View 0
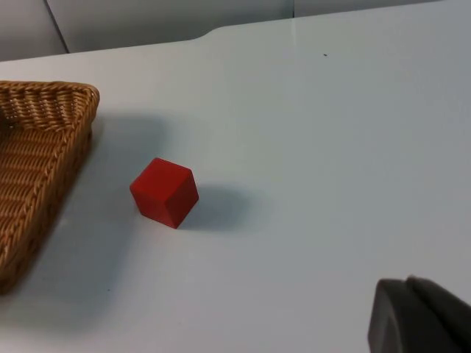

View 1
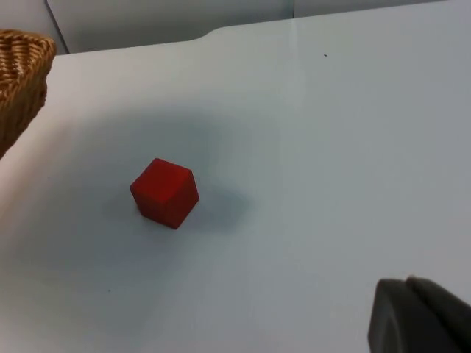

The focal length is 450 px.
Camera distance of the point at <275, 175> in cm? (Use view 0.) 53.2
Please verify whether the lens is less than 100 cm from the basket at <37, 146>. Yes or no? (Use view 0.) yes
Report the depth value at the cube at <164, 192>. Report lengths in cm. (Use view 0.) 46.8
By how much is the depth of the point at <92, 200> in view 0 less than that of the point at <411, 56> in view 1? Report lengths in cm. 11.3
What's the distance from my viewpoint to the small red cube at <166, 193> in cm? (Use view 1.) 46.7
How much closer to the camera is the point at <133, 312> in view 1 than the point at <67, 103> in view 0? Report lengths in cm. 14.3
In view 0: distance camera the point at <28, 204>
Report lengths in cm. 45.5
